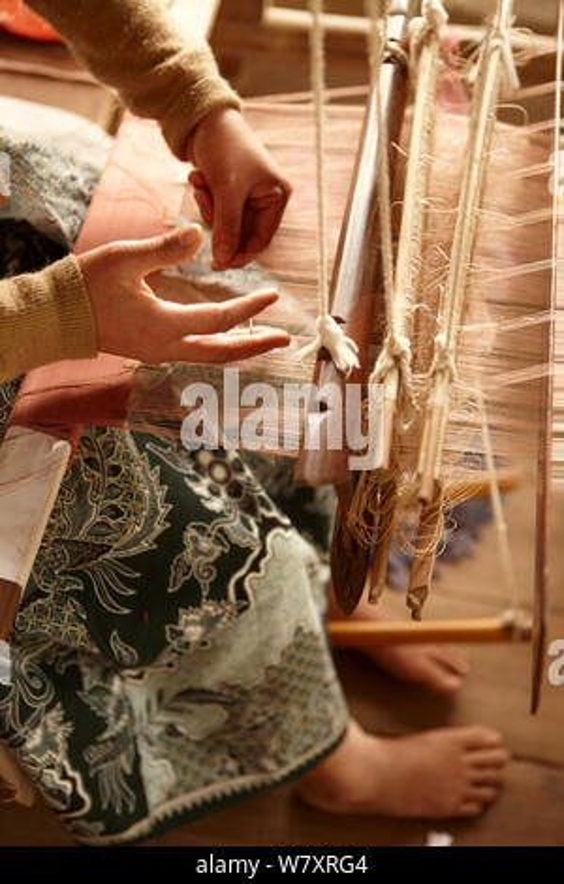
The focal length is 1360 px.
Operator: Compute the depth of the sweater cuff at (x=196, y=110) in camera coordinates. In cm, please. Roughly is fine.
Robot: 114 cm
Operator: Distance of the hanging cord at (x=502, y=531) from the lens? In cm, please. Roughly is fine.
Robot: 162 cm
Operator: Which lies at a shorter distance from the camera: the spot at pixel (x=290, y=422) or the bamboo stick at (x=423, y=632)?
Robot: the spot at pixel (x=290, y=422)
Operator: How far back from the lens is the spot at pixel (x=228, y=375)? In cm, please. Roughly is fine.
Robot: 106 cm
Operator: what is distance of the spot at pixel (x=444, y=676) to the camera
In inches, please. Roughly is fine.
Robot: 62 in
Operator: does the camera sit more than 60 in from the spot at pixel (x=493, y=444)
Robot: nope
